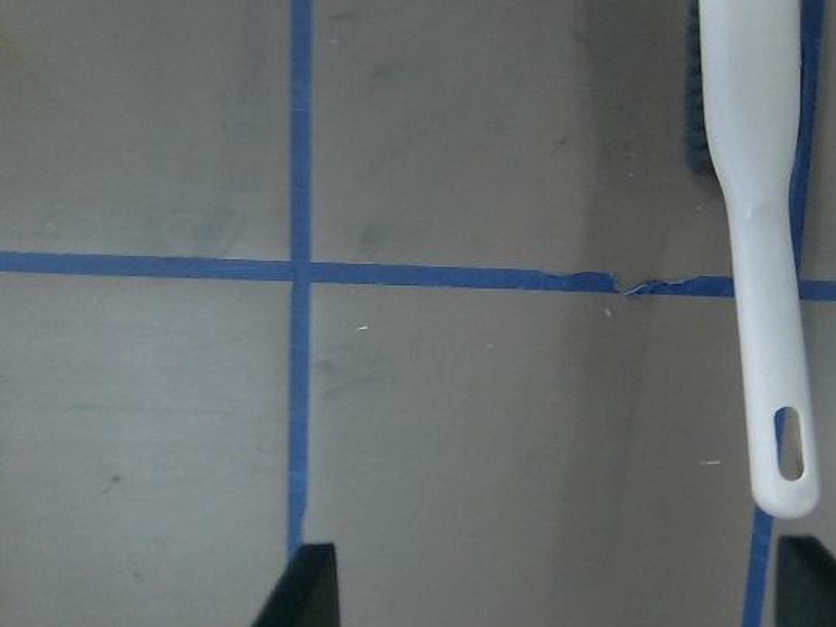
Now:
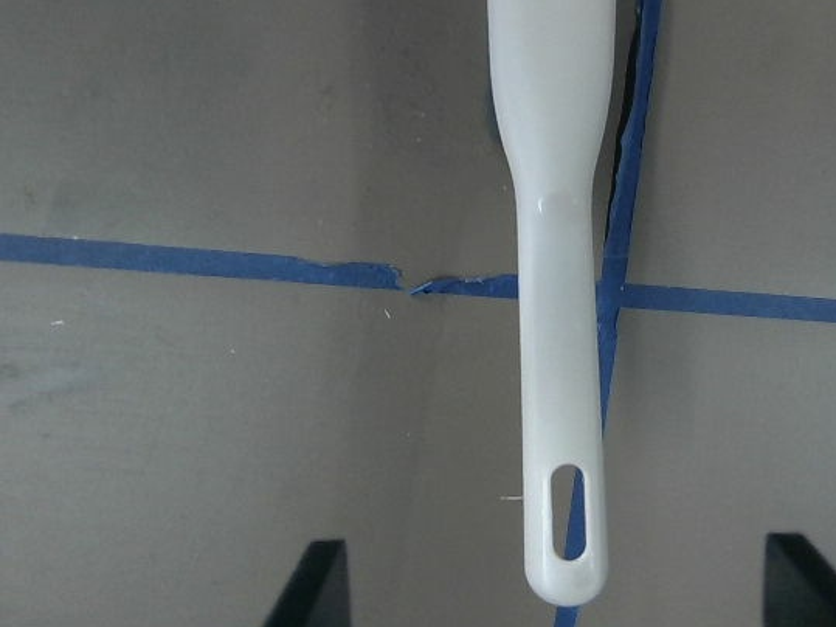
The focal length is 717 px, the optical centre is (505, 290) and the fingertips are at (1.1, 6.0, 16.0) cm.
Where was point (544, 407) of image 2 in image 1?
[764, 364]
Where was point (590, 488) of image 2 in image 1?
[805, 425]
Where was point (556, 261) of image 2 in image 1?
[764, 255]
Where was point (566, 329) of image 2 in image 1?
[777, 306]
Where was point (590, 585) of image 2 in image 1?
[809, 499]
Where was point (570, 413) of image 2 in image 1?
[785, 369]
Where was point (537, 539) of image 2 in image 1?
[764, 464]
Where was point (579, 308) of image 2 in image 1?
[785, 288]
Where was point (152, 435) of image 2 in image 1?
[428, 413]
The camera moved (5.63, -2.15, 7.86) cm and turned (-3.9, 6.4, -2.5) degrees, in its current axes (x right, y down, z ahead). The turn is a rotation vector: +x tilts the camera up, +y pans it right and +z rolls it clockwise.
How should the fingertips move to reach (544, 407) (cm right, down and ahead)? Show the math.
In image 1: (764, 364)
Lens distortion: small
With the camera's turn undone = (764, 364) rotated by (3.9, -6.4, 2.5) degrees = (673, 322)
Shift in x = 673 - 544 = 129 px
Pixels from centre = 673 - 505 = 168 px
Depth = (focal length · move right - pixels from centre · move ahead) / shift = (717 · 5.63 - 168 · 7.86) / 129 = (4036.71 - 1320.48) / 129 = 2716.23 / 129 = 21.1 cm
Right of the camera = (x - centre x) · depth / focal length = (544 - 505) · 21.1 / 717 = 1.1 cm
Down from the camera = (y - centre y) · depth / focal length = (407 - 290) · 21.1 / 717 = 3.4 cm
Offset = (right, down, depth) - fingertips = (1.1, 3.4, 21.1) - (1.1, 6.0, 16.0) = (0.0, -2.6, 5.1) cm
Would closing now pinch that exact spot? no
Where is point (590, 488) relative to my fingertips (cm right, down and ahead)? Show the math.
In image 1: (805, 425)
Lens distortion: small
With the camera's turn undone = (805, 425) rotated by (3.9, -6.4, 2.5) degrees = (707, 381)
Shift in x = 707 - 590 = 117 px
Pixels from centre = 707 - 505 = 202 px
Depth = (focal length · move right - pixels from centre · move ahead) / shift = (717 · 5.63 - 202 · 7.86) / 117 = (4036.71 - 1587.72) / 117 = 2448.99 / 117 = 20.9 cm
Right of the camera = (x - centre x) · depth / focal length = (590 - 505) · 20.9 / 717 = 2.5 cm
Down from the camera = (y - centre y) · depth / focal length = (488 - 290) · 20.9 / 717 = 5.8 cm
Offset = (right, down, depth) - fingertips = (2.5, 5.8, 20.9) - (1.1, 6.0, 16.0) = (1.4, -0.2, 4.9) cm
Would closing now pinch that exact spot? no
